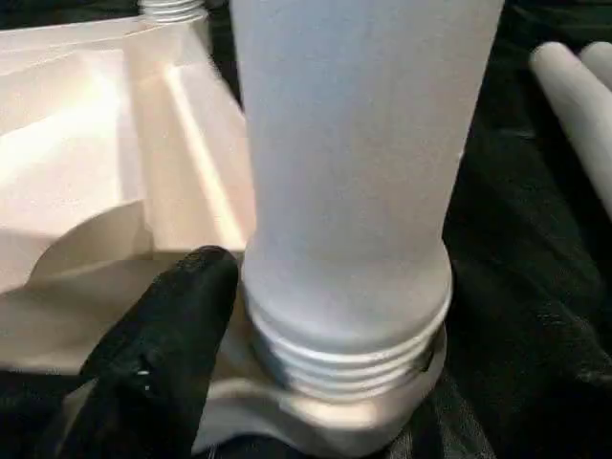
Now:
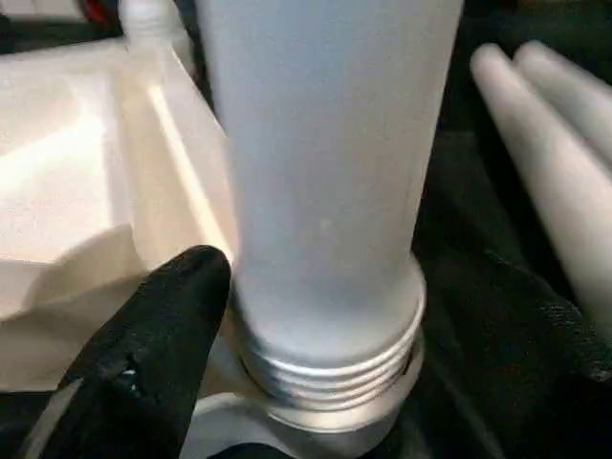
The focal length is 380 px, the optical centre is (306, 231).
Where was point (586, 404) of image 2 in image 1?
on the gripper
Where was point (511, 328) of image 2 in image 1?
on the gripper
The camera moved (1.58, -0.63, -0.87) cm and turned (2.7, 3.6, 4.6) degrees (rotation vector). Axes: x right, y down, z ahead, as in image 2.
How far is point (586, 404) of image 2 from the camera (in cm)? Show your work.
In image 1: it moves with the camera, so can't triangulate
Depth by eye ≈ 5.1 cm
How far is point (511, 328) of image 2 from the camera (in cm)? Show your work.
In image 1: it moves with the camera, so can't triangulate
Depth by eye ≈ 6.2 cm
